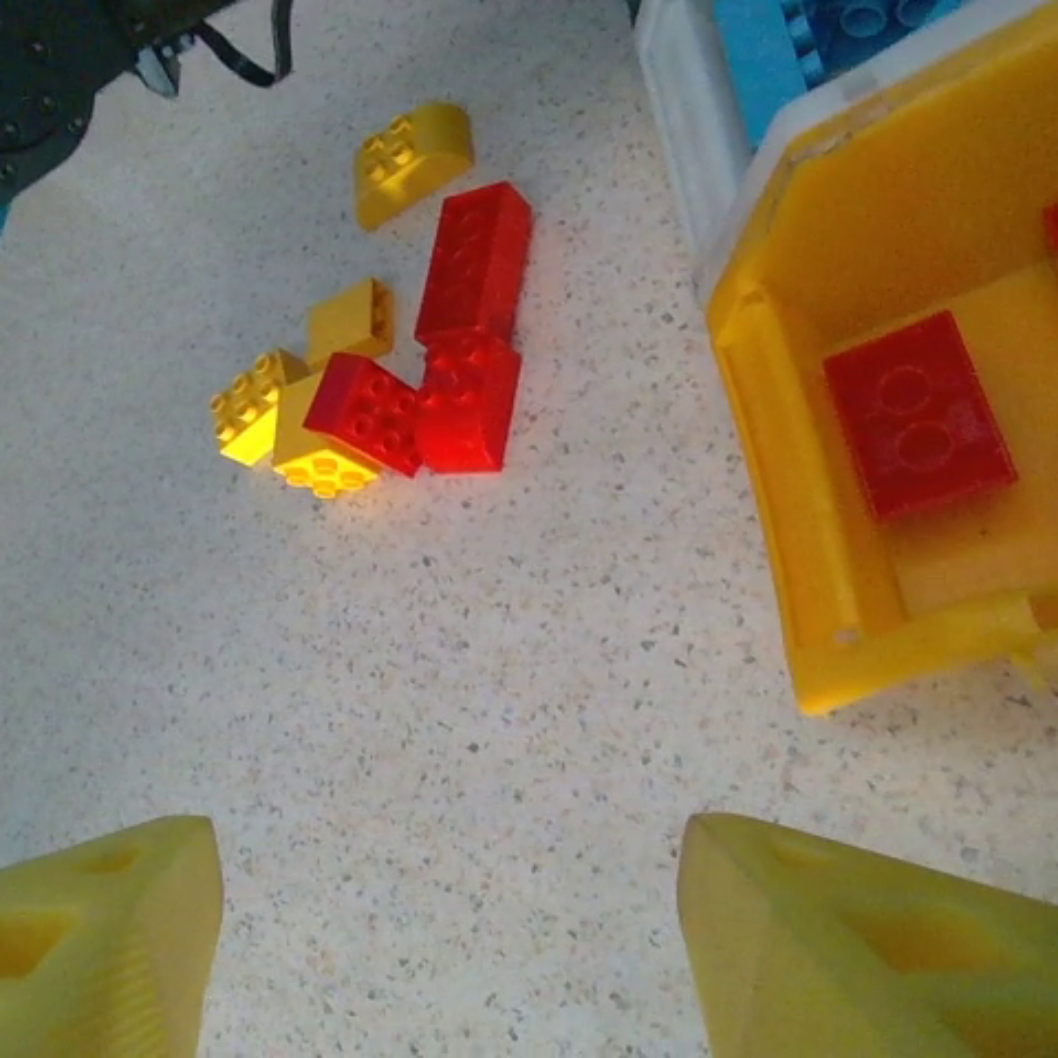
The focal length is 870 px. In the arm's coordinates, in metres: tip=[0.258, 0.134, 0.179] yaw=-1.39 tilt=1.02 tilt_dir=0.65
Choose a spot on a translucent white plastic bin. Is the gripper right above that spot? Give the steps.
Translucent white plastic bin: pixel (697, 133)
Spot straight below the gripper: (844, 881)
Gap right in the image ~ 0.007 m, ignoring height (the point only appears left of the landing spot because of the viewpoint)
Gap up in the image ~ 0.210 m
Image right, in the arm's axes = (cos(yaw), sin(yaw)) = (cos(-1.39), sin(-1.39)) = (0.180, -0.984)
Image up, in the arm's axes = (-sin(yaw), cos(yaw)) = (0.984, 0.180)
Move = gap right * image right + gap up * image up = 0.007 * (0.180, -0.984) + 0.210 * (0.984, 0.180) = (0.208, 0.031) m
Goal = tip + move = (0.258, 0.134) + (0.208, 0.031) = (0.466, 0.165) m
Distance to move = sqrt(0.208**2 + 0.031**2) = 0.210 m
Lined up (within 0.02 m)? 0.210 >= 0.02, so no
